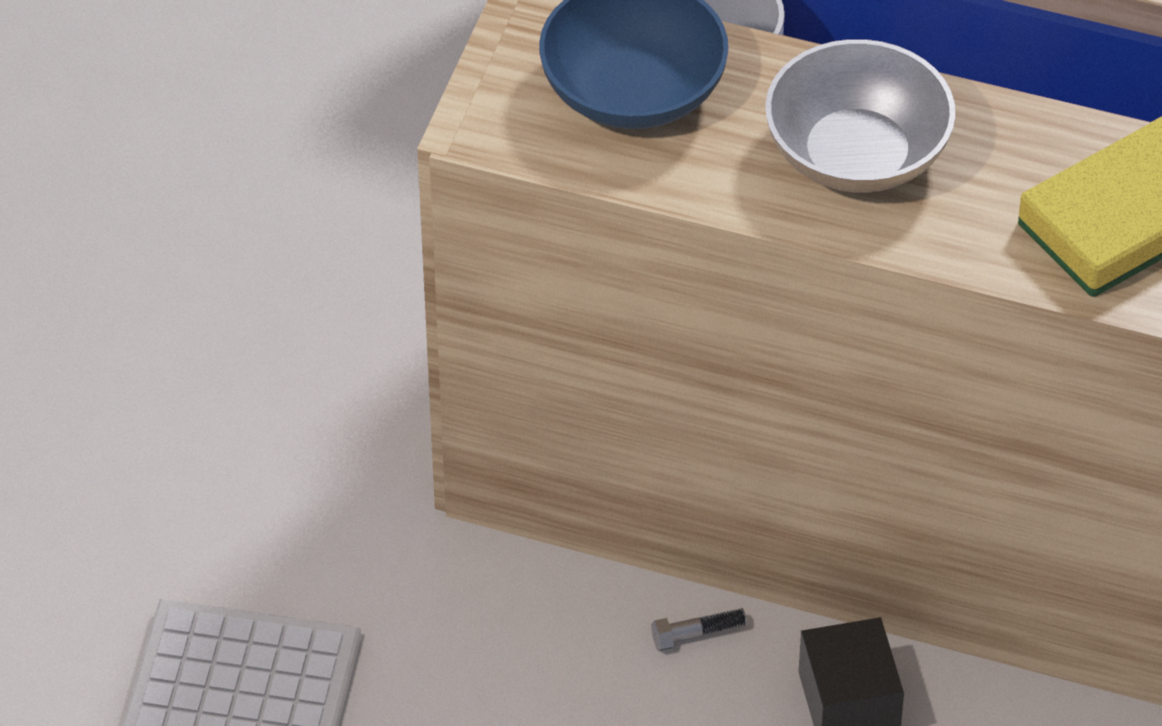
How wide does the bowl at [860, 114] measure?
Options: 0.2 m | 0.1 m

0.1 m

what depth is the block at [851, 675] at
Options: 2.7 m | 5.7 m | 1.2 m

2.7 m

